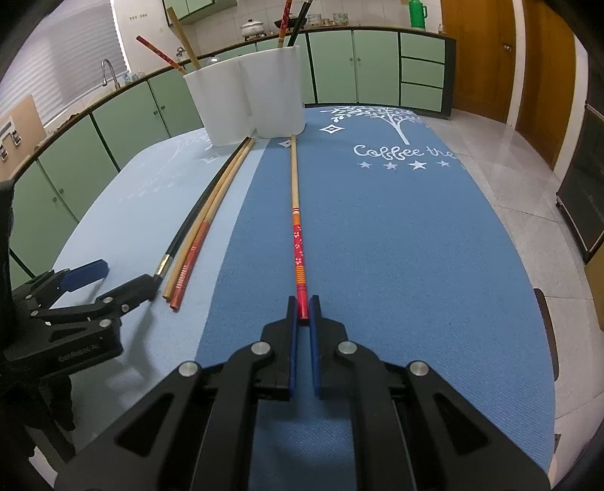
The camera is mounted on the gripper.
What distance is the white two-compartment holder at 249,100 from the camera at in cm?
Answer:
24.6 centimeters
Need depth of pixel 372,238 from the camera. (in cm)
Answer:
15.4 centimeters
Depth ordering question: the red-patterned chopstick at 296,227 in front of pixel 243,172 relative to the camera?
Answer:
Yes
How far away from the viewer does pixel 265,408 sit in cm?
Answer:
9.4 centimeters
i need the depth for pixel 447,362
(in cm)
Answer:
9.3 centimeters
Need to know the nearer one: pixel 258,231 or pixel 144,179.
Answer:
Pixel 258,231
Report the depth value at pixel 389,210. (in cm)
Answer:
17.0 centimeters
